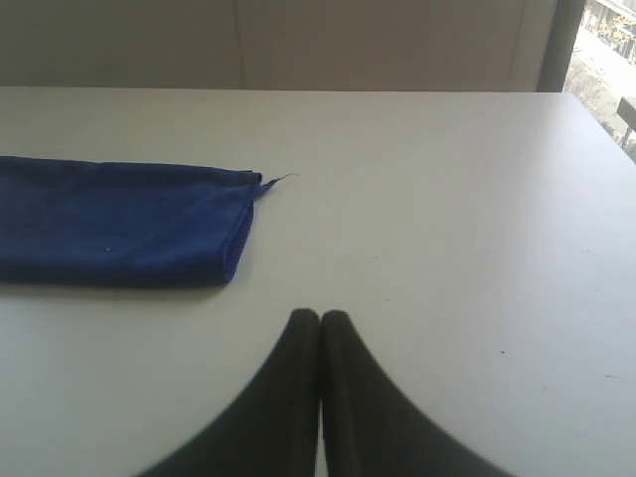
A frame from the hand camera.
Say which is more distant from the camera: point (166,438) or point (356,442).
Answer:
point (166,438)
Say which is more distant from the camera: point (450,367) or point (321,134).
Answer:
point (321,134)
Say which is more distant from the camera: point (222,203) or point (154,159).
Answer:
point (154,159)
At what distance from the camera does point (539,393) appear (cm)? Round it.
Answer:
29
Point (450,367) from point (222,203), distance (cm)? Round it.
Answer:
24
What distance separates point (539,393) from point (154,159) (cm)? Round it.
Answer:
44
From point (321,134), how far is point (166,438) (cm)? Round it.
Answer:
40
